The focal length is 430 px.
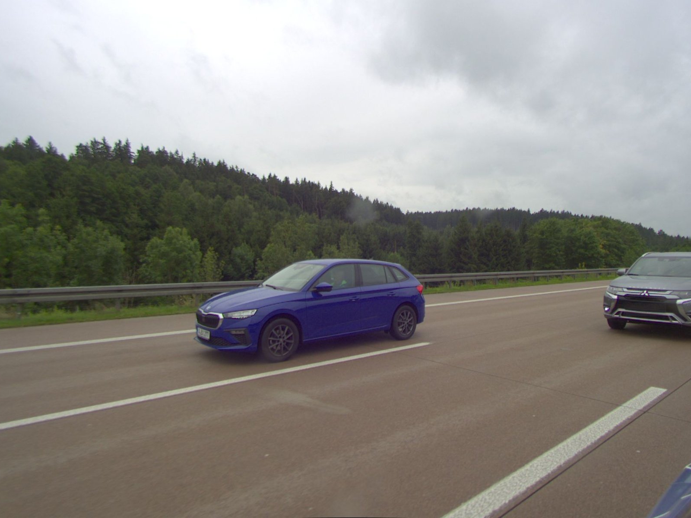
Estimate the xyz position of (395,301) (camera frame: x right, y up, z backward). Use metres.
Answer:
(0.91, -0.73, -7.70)

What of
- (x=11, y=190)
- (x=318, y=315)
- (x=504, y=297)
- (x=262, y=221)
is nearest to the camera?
(x=318, y=315)

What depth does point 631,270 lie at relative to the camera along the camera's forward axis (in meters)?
9.86

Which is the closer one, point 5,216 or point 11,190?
point 5,216

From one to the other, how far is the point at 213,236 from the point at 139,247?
27.9 ft

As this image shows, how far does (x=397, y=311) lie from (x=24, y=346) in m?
6.27

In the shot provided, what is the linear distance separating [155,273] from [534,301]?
3079cm

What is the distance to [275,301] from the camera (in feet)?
21.5

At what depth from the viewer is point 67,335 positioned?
8008 millimetres

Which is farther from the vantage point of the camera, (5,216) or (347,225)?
(347,225)

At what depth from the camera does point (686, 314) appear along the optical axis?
7.76m

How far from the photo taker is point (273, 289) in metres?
7.15

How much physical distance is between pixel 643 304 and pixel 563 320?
71.8 inches

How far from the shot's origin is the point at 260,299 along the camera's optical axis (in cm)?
683

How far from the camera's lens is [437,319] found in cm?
1021

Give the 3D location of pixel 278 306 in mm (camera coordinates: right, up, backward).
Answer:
(-1007, -693, -6507)

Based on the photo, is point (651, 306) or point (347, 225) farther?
point (347, 225)

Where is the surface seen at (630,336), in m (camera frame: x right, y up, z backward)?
(5.35, -1.41, -7.94)

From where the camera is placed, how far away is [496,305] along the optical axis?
13.1 metres

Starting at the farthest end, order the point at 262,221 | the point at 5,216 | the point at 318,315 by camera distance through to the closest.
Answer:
the point at 262,221
the point at 5,216
the point at 318,315

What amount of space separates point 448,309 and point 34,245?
94.0 ft

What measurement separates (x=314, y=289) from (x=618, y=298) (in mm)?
6354

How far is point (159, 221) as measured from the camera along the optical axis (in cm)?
4820
